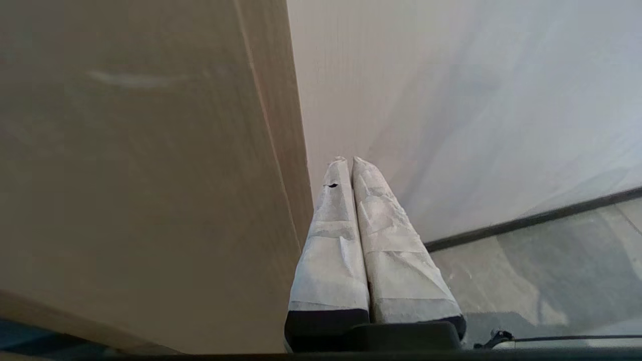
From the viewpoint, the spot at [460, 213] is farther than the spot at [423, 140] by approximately 0.239 m.
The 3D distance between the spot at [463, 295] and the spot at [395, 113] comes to 0.537 m.
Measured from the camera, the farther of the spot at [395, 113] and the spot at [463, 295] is the spot at [463, 295].
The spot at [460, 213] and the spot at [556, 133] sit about 0.236 m from each other.
